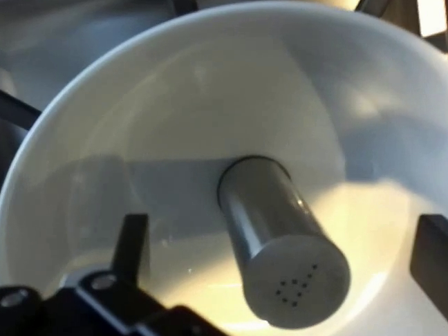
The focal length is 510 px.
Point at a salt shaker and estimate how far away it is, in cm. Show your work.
Pixel: (272, 225)
Opposite edges: (239, 269), (315, 216)
Apparent span = √((315 - 239)² + (269 - 216)²) = 93 px
Physical span ≈ 3.0 cm
Depth = focal length × physical span / apparent span = 510 × 3.0 / 93 = 16.5 cm
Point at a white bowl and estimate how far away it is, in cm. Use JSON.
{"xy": [187, 80], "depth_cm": 20.1}
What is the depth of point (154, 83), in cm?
19.9
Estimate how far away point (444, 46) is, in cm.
24.9
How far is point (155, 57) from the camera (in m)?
0.177
